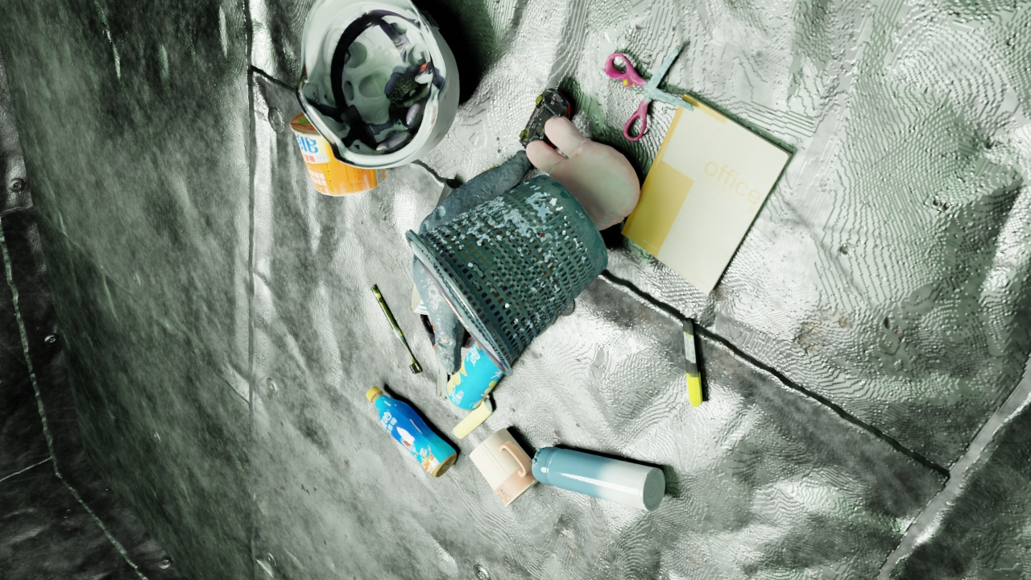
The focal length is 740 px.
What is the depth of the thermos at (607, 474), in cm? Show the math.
Edges: (532, 463), (665, 491)
Physical span across the line of sight ≈ 21.0 cm
Apparent span = √((665 - 532)² + (491 - 463)²) = 136 px
Depth = focal length × physical span / apparent span = 740 × 21.0 / 136 = 114.3 cm
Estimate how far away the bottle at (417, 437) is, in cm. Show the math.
Edges: (369, 389), (448, 468)
Physical span across the line of sight ≈ 21.5 cm
Apparent span = √((448 - 369)² + (468 - 389)²) = 112 px
Depth = focal length × physical span / apparent span = 740 × 21.5 / 112 = 142.1 cm
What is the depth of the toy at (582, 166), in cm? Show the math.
Edges: (545, 123), (632, 211)
Physical span across the line of sight ≈ 16.1 cm
Apparent span = √((632 - 545)² + (211 - 123)²) = 124 px
Depth = focal length × physical span / apparent span = 740 × 16.1 / 124 = 96.1 cm
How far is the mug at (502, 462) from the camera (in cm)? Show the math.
Edges: (484, 439), (525, 491)
Physical span across the line of sight ≈ 11.0 cm
Apparent span = √((525 - 484)² + (491 - 439)²) = 66 px
Depth = focal length × physical span / apparent span = 740 × 11.0 / 66 = 123.3 cm
